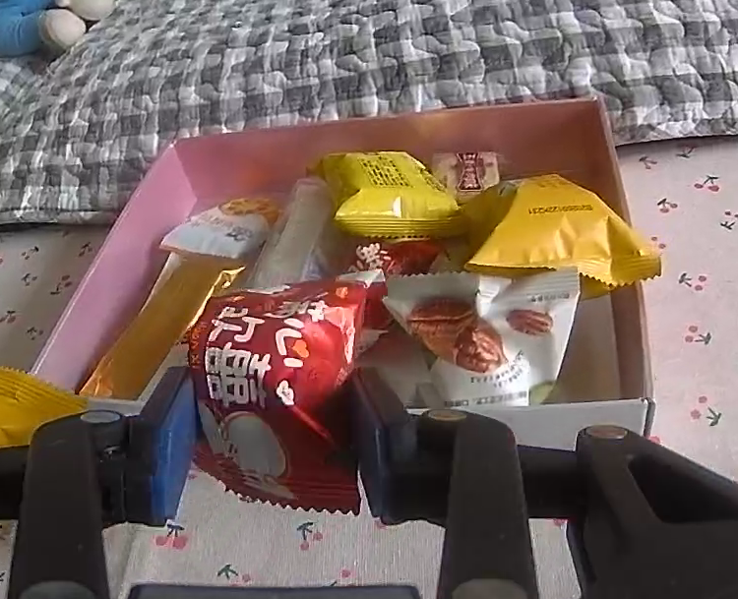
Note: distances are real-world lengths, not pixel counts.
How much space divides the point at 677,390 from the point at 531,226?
9.4 cm

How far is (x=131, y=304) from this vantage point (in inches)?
14.66

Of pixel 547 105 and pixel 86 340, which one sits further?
pixel 547 105

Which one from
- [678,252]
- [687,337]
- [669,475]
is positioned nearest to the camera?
[669,475]

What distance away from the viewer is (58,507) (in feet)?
0.234

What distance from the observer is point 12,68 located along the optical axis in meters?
0.669

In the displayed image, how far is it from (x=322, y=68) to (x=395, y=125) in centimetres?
8.5

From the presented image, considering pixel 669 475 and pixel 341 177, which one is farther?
pixel 341 177

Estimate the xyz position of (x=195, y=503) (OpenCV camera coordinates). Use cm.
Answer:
(-6.9, 8.5, 28.9)

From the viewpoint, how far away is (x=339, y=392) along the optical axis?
13.5cm

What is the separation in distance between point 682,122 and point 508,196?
16.5cm

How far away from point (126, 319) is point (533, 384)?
21.6 centimetres

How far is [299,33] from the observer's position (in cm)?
47.1

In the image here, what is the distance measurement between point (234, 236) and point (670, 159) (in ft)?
0.814

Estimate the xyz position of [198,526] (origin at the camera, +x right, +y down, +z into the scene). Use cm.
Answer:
(-6.6, 9.3, 28.0)

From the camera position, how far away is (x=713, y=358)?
0.937 feet

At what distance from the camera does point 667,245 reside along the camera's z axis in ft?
1.116

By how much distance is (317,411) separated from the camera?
5.18 inches

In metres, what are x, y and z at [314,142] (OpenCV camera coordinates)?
(-0.030, -0.088, 0.406)

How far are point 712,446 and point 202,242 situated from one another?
0.267 metres

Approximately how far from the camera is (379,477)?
10.4 centimetres

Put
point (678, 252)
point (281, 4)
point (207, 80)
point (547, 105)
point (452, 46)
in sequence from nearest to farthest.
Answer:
point (678, 252)
point (547, 105)
point (452, 46)
point (207, 80)
point (281, 4)

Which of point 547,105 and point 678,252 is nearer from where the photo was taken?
point 678,252
